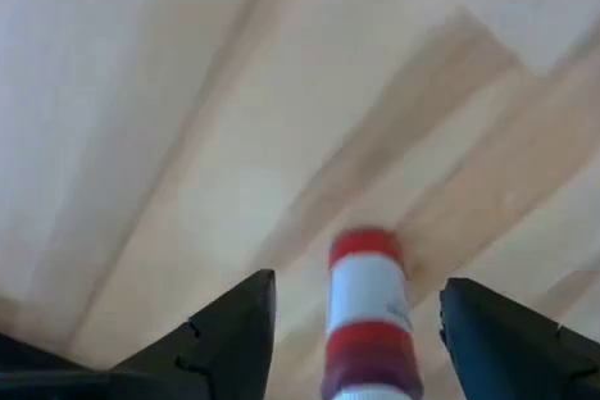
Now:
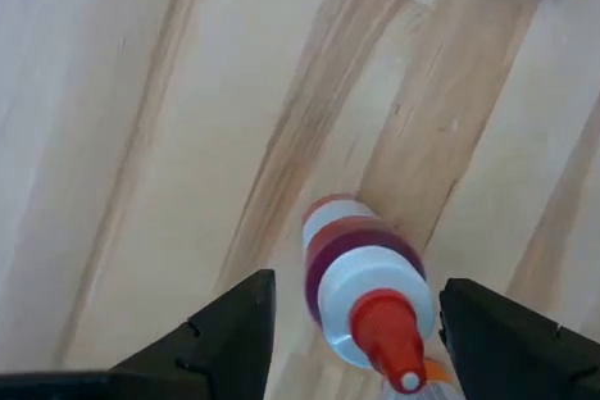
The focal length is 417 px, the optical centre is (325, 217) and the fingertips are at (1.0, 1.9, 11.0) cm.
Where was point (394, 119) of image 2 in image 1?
[452, 176]
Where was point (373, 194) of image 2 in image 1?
[408, 234]
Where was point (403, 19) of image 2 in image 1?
[506, 82]
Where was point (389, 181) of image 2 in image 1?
[427, 227]
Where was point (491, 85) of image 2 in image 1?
[569, 167]
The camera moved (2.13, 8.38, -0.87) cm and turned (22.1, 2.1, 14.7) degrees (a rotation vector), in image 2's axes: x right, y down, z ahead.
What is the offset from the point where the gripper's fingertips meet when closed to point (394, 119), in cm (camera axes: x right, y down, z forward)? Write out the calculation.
In image 1: (452, 176)
Lens distortion: small
Without the rotation = (452, 176) rotated by (-22.1, -2.1, -14.7) degrees = (444, 308)
Parallax in y = 308 − 119 = 189 px
Pixels from centre = 308 − 217 = 91 px
Depth = (focal length × move down − pixels from centre × move ahead) / parallax = (417 × 8.38 − 91 × (-0.87)) / 189 = (3494.46 − (-79.17)) / 189 = 3573.63 / 189 = 18.9 cm
Right of the camera = (x − centre x) × depth / focal length = (394 − 325) × 18.9 / 417 = 3.1 cm
Down from the camera = (y − centre y) × depth / focal length = (119 − 217) × 18.9 / 417 = -4.4 cm
Offset = (right, down, depth) − fingertips = (3.1, -4.4, 18.9) − (1.0, 1.9, 11.0) = (2.1, -6.3, 7.9) cm
Between the fingers? no
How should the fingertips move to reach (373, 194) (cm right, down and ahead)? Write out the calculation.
In image 1: (408, 234)
Lens distortion: small
Without the rotation = (408, 234) rotated by (-22.1, -2.1, -14.7) degrees = (422, 381)
Parallax in y = 381 − 194 = 187 px
Pixels from centre = 381 − 217 = 164 px
Depth = (focal length × move down − pixels from centre × move ahead) / parallax = (417 × 8.38 − 164 × (-0.87)) / 187 = (3494.46 − (-142.68)) / 187 = 3637.14 / 187 = 19.4 cm
Right of the camera = (x − centre x) × depth / focal length = (373 − 325) × 19.4 / 417 = 2.2 cm
Down from the camera = (y − centre y) × depth / focal length = (194 − 217) × 19.4 / 417 = -1.1 cm
Offset = (right, down, depth) − fingertips = (2.2, -1.1, 19.4) − (1.0, 1.9, 11.0) = (1.2, -3.0, 8.4) cm
Between the fingers? no
